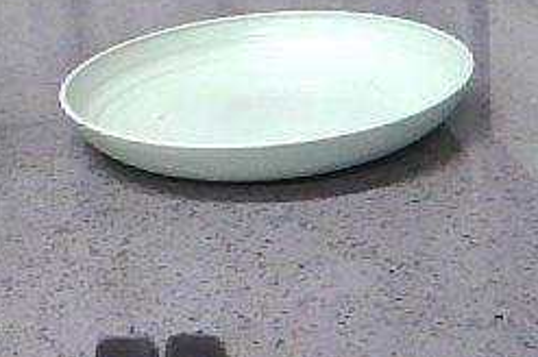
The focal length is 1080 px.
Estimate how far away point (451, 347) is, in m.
0.345
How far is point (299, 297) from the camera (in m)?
0.382
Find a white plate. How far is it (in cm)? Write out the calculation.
Position in the image: (295, 92)
Endpoints: (65, 115), (469, 78)
Size in the image = sqrt((469 - 65)**2 + (115 - 78)**2) = 406 px
Physical size ~ 19.0 cm
Distance = focal length * physical size / size in the image = 1080 * 19.0 / 406 = 50.5 cm
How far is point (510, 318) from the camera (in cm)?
35.6
